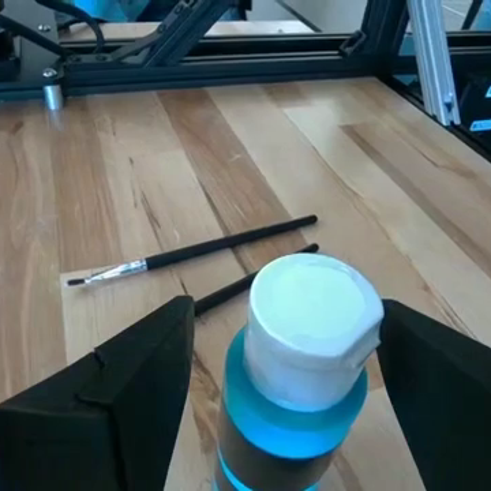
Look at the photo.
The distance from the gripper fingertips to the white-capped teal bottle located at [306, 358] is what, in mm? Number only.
27
